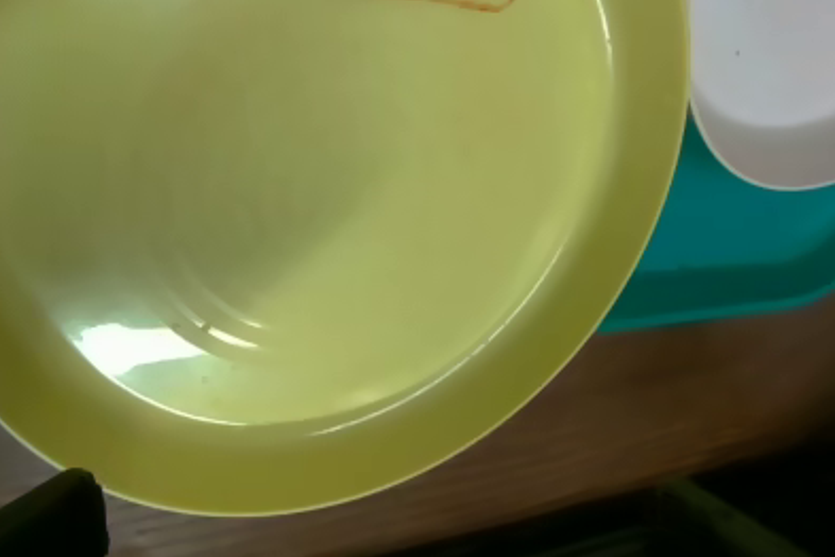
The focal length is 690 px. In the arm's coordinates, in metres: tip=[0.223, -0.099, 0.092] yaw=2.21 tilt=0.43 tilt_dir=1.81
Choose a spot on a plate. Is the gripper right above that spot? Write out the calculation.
Plate: at (298, 96)
Where the gripper would land: (221, 190)
Offset right in the picture ≈ 0.021 m
Offset up in the picture ≈ 0.020 m
Picture right, in the arm's axes = (cos(yaw), sin(yaw)) = (cos(2.21), sin(2.21)) = (-0.597, 0.803)
Picture up, in the arm's axes = (-sin(yaw), cos(yaw)) = (-0.803, -0.597)
Move = offset right × picture right + offset up × picture up = 0.021 × (-0.597, 0.803) + 0.020 × (-0.803, -0.597) = (-0.029, 0.005) m
Goal = tip + move = (0.223, -0.099) + (-0.029, 0.005) = (0.194, -0.094) m
Length of the move = √((-0.029)² + 0.005²) = 0.029 m
Lined up (within 0.02 m)? 0.029 ≥ 0.02, so no
